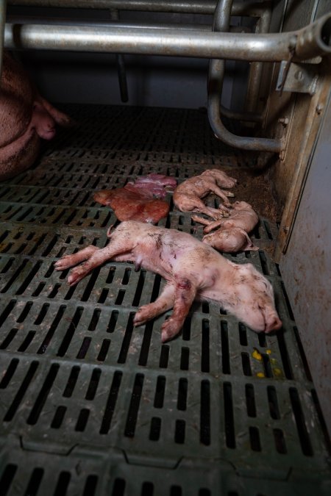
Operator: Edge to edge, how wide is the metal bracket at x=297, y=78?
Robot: ~6 centimetres.
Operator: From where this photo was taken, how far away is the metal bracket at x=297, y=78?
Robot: ~59 centimetres.
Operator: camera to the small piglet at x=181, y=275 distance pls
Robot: ~62 centimetres.
